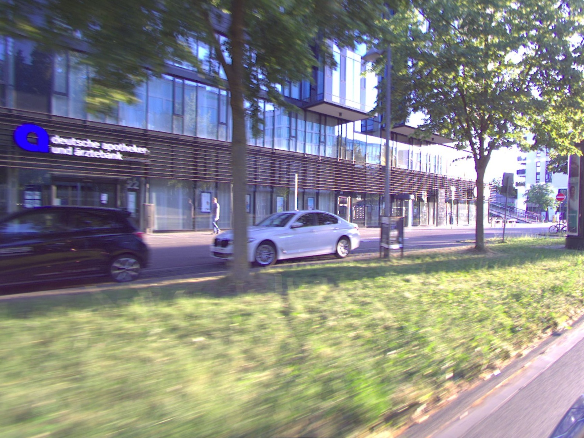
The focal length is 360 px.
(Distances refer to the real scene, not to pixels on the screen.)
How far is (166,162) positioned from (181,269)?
39.1 ft

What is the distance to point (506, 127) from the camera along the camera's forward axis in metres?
12.4

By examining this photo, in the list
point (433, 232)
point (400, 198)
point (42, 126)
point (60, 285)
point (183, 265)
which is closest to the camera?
point (60, 285)

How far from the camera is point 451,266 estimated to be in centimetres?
916

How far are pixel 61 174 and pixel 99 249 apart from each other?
10.4 metres

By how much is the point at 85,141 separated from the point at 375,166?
21546mm

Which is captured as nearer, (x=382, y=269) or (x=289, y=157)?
(x=382, y=269)

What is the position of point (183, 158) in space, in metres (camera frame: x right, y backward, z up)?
(-5.85, -19.70, 3.12)

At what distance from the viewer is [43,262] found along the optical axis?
246 inches

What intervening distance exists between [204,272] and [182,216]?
12.2m

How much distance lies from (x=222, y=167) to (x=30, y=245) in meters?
15.6

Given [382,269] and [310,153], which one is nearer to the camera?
[382,269]

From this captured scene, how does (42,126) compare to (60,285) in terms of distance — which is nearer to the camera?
(60,285)

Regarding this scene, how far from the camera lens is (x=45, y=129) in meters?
16.3

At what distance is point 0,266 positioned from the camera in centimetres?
592

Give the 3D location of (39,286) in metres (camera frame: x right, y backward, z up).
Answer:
(-4.63, -6.80, -1.20)

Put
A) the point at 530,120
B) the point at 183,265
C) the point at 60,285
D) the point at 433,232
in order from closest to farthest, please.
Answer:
the point at 60,285
the point at 183,265
the point at 530,120
the point at 433,232

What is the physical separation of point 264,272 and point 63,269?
12.0ft

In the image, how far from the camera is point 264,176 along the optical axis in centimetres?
2204

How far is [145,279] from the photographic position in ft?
24.9

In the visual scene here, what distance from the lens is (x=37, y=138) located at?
49.3 ft

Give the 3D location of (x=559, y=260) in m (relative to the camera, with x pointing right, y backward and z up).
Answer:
(7.80, -10.36, -1.15)

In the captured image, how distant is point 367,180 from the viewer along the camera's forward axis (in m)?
28.0
